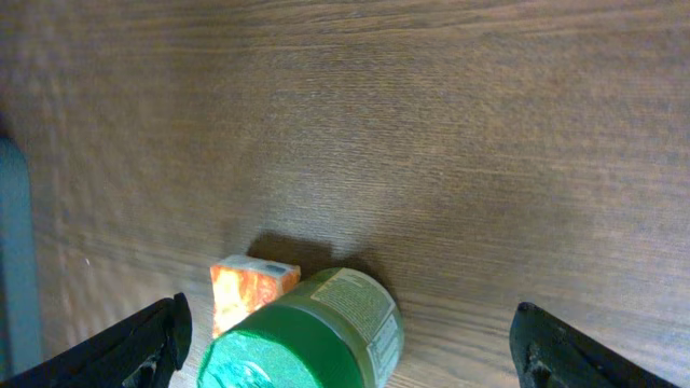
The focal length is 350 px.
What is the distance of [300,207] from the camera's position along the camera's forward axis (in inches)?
8.44

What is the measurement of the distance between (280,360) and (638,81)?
176 millimetres

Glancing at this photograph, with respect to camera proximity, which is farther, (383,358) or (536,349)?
(383,358)

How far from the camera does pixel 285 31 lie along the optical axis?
8.16 inches

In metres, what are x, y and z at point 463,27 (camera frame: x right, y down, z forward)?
(0.058, -0.079, 0.166)

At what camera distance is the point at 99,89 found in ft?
0.940

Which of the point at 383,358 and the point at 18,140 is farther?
the point at 18,140

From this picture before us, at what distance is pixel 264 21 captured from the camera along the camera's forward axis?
0.212 meters

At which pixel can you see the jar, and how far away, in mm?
[313, 334], 130 mm

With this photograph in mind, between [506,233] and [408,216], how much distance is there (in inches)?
1.89

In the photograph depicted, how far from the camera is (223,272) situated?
20.7 cm

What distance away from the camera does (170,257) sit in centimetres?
26.9

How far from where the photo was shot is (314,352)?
0.123 meters

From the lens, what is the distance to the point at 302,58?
20.4cm

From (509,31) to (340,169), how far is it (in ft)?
0.350

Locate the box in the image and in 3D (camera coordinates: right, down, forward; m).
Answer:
(248, 290), at (-0.054, 0.056, 0.201)

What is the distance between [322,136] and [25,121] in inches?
13.00

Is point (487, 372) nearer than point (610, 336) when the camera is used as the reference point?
No

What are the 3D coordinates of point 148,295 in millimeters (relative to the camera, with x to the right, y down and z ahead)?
(-159, 84, 285)
